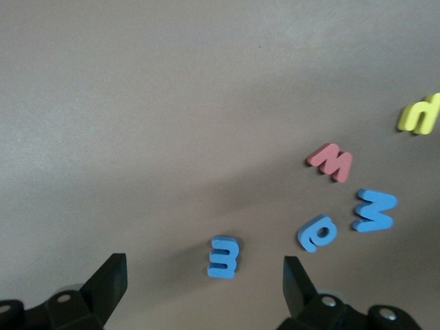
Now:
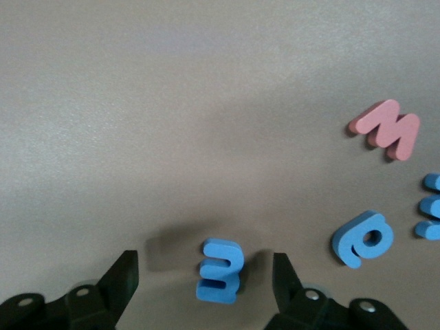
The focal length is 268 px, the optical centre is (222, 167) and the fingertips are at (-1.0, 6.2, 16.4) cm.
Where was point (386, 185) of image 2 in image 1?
[332, 197]
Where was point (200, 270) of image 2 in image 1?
[210, 257]
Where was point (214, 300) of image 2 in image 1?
[219, 276]
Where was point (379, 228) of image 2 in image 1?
[327, 226]
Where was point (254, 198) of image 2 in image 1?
[245, 209]
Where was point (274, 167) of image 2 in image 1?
[258, 187]
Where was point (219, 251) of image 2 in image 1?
[222, 244]
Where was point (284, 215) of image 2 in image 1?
[265, 218]
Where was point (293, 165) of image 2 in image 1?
[270, 186]
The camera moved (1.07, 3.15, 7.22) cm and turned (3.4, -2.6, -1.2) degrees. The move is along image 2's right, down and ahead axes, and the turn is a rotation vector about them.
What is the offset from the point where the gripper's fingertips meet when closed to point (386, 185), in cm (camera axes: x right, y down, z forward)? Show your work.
In image 1: (332, 197)
Lens distortion: small
Corrected for the turn = (332, 197) rotated by (-3.4, 2.6, 1.2) degrees = (347, 217)
Shift in x = 347 - 386 = -39 px
Pixels from centre = 347 - 222 = 125 px
Depth = (focal length * move right - pixels from centre * move ahead) / shift = (268 * 1.07 - 125 * 7.22) / (-39) = (286.76 - 902.5) / (-39) = -615.74 / (-39) = 15.8 cm
Right of the camera = (x - centre x) * depth / focal length = (386 - 222) * 15.8 / 268 = 9.7 cm
Down from the camera = (y - centre y) * depth / focal length = (185 - 167) * 15.8 / 268 = 1.1 cm
Offset = (right, down, depth) - fingertips = (9.7, 1.1, 15.8) - (-1.0, 6.2, 16.4) = (10.7, -5.1, -0.6) cm
Between the fingers? no
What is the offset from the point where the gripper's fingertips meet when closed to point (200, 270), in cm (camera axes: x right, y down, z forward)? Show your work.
In image 1: (210, 257)
Lens distortion: small
Corrected for the turn = (210, 257) rotated by (-3.4, 2.6, 1.2) degrees = (220, 275)
Shift in x = 220 - 200 = 20 px
Pixels from centre = 220 - 222 = -2 px
Depth = (focal length * move right - pixels from centre * move ahead) / shift = (268 * 1.07 - (-2) * 7.22) / 20 = (286.76 - (-14.44)) / 20 = 301.2 / 20 = 15.1 cm
Right of the camera = (x - centre x) * depth / focal length = (200 - 222) * 15.1 / 268 = -1.2 cm
Down from the camera = (y - centre y) * depth / focal length = (270 - 167) * 15.1 / 268 = 5.8 cm
Offset = (right, down, depth) - fingertips = (-1.2, 5.8, 15.1) - (-1.0, 6.2, 16.4) = (-0.2, -0.4, -1.3) cm
Between the fingers? yes
